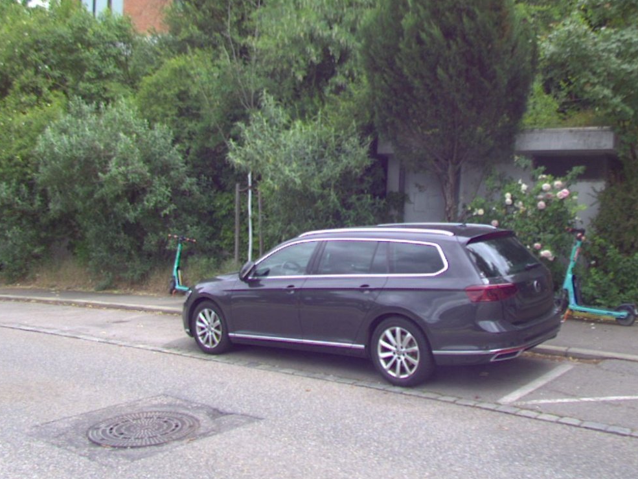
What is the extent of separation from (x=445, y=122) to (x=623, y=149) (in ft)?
8.05

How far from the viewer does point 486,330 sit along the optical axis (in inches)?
215

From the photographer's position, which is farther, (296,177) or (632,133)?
(296,177)

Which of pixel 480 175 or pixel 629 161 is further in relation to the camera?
pixel 480 175

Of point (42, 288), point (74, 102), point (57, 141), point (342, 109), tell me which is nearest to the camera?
point (342, 109)

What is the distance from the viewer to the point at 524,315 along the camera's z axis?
5810 mm

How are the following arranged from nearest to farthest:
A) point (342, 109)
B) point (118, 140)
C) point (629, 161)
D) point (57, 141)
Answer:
point (629, 161), point (342, 109), point (118, 140), point (57, 141)

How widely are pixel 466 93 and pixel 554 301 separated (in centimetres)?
368

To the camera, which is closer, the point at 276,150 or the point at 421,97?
the point at 421,97

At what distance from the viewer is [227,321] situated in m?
7.68

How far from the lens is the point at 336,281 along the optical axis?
21.5 feet

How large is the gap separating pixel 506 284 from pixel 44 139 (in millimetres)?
11612

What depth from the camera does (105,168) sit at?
44.5ft

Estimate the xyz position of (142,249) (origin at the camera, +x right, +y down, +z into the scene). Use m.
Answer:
(-3.98, 0.23, 14.68)

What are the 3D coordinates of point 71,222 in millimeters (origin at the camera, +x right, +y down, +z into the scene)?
(-6853, -448, 18123)

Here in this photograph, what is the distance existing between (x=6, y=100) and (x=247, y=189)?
345 inches

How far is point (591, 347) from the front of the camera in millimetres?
6844

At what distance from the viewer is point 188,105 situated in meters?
14.7

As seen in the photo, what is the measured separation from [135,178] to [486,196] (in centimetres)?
679

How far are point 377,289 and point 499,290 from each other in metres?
1.15

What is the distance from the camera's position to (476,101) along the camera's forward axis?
29.5 ft

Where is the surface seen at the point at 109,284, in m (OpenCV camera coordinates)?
(-4.76, 0.99, 14.87)

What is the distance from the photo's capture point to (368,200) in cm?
1227
